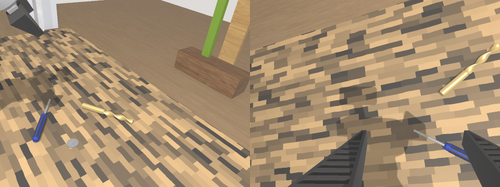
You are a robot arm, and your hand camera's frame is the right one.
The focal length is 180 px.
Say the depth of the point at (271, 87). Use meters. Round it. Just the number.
0.48
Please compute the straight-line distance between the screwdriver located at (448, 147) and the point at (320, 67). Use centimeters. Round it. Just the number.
33
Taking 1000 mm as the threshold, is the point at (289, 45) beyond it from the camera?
no
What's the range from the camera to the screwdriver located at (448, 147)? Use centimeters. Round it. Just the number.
30
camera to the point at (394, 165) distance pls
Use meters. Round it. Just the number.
0.33
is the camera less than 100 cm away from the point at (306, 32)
no
